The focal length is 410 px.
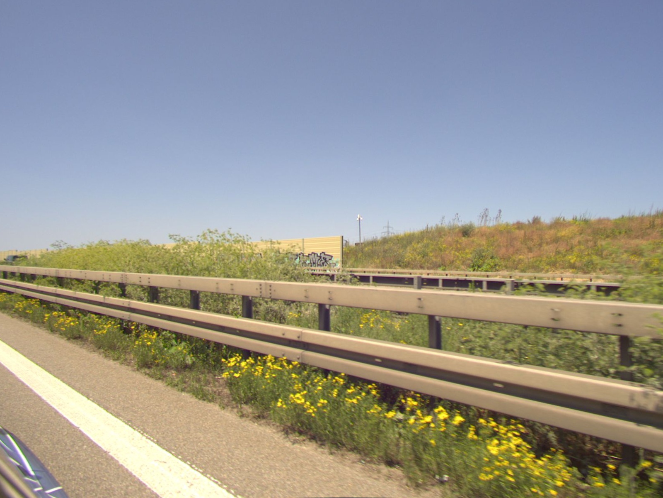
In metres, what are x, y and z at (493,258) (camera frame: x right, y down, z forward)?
(11.85, 0.67, 29.62)

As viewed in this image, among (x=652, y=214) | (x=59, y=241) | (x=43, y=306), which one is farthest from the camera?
(x=652, y=214)

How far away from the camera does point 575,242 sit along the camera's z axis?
28512mm

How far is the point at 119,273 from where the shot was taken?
746 cm

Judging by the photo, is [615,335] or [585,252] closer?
[615,335]

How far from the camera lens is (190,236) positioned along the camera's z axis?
23.9 ft

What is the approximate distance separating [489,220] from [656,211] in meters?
12.2

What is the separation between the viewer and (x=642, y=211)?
31.0 meters

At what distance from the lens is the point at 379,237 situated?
41.8m

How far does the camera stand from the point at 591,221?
102 ft

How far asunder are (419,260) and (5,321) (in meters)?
28.0

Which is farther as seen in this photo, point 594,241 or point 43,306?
point 594,241

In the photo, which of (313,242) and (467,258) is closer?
(467,258)

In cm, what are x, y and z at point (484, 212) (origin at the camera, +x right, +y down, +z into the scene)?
(1397, -321, 3716)

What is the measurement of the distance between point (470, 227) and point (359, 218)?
25.4 metres

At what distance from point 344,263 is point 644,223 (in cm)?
3027

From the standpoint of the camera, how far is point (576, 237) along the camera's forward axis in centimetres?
2886

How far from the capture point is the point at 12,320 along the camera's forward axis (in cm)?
974

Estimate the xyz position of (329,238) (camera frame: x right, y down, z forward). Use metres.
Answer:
(-0.10, -0.99, 37.66)

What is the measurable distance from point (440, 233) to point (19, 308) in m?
32.7

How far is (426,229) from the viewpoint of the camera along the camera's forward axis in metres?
39.7

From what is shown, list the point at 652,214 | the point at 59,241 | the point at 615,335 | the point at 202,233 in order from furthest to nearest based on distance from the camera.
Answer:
the point at 652,214 → the point at 59,241 → the point at 202,233 → the point at 615,335

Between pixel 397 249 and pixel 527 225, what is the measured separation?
11.0 m
